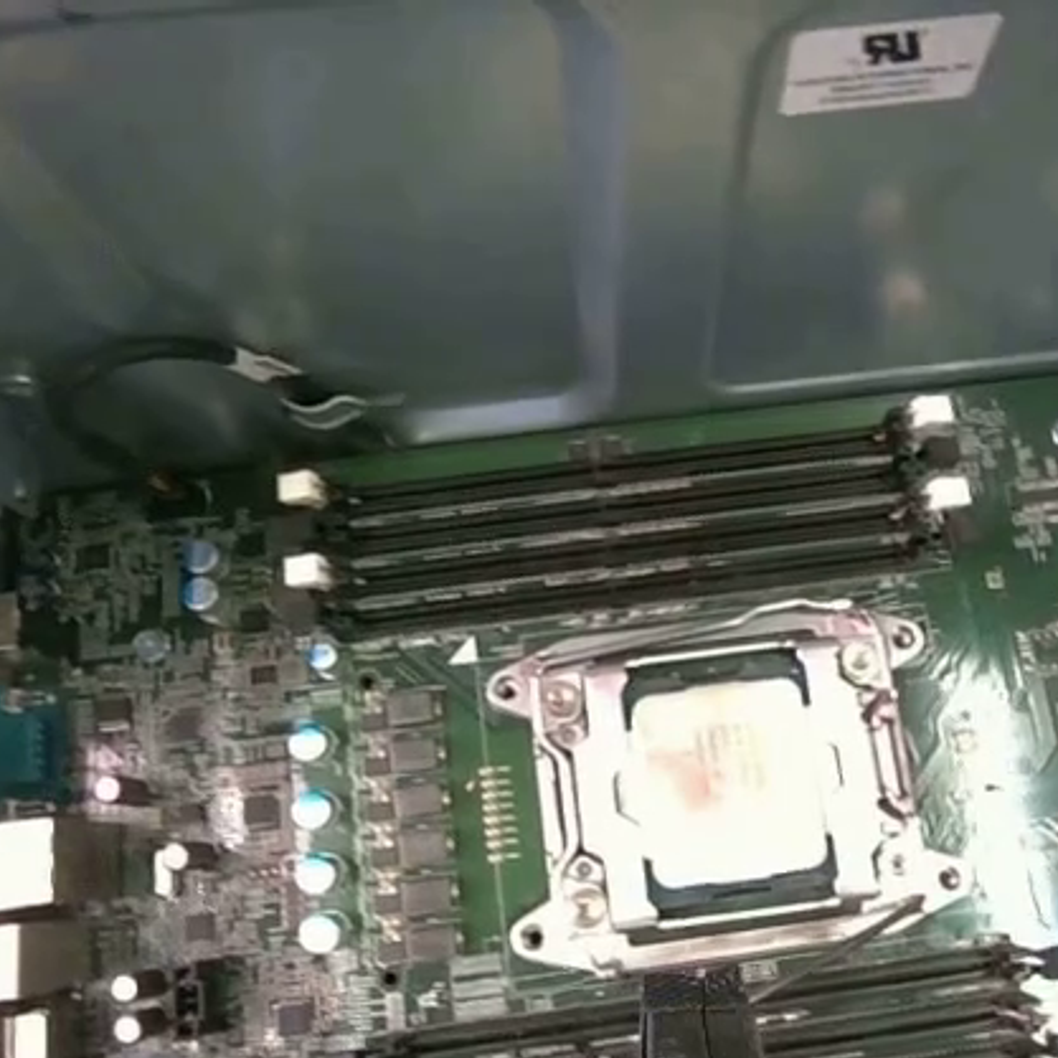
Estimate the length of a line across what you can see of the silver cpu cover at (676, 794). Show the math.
Physical size: about 8.3 cm
Opposite edges: (543, 817), (908, 756)
Size in pixels = sqrt((908 - 543)^2 + (817 - 756)^2) = 370 px
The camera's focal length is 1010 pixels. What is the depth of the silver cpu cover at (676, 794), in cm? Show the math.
Distance = focal length * physical size / size in pixels = 1010 * 8.3 / 370 = 22.7 cm
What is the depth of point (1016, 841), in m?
0.229
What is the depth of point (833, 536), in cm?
24.2
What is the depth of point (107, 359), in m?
0.187
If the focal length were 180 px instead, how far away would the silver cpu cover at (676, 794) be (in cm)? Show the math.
Distance = focal length * physical size / size in pixels = 180 * 8.3 / 370 = 4.0 cm
